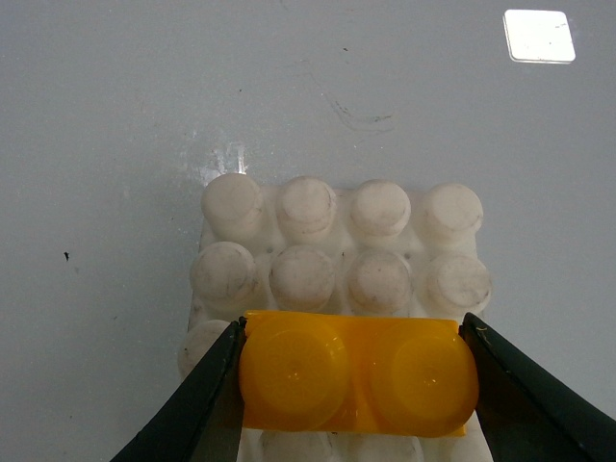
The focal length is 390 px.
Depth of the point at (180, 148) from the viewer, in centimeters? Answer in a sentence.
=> I'd estimate 20 centimetres.
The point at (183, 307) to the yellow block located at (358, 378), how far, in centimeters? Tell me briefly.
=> Looks like 10 centimetres.
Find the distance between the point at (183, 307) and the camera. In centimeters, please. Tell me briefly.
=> Around 17 centimetres.
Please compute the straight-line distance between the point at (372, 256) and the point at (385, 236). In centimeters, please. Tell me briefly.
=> Around 1 centimetre, point to point.
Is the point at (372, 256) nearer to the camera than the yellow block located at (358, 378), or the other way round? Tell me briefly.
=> The yellow block located at (358, 378).
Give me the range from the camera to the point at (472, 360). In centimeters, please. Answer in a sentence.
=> I'd say 8 centimetres.
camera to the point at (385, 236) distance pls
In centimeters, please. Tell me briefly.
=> 15 centimetres or so.
